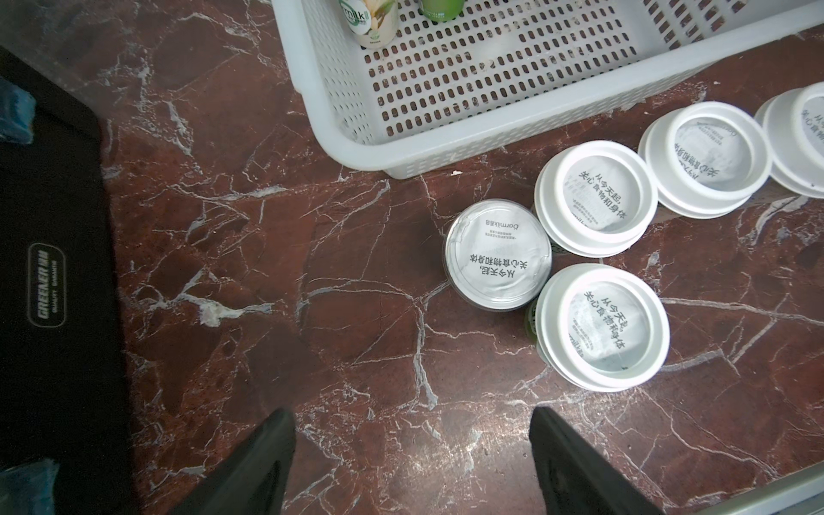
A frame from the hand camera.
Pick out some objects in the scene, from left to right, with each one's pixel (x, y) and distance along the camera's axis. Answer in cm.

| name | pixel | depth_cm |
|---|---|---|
| white lidded jar | [497, 255] | 20.0 |
| white plastic basket | [500, 73] | 28.1 |
| white lidded jar | [595, 199] | 19.0 |
| white lidded jar | [601, 328] | 17.5 |
| white lidded jar | [706, 159] | 19.8 |

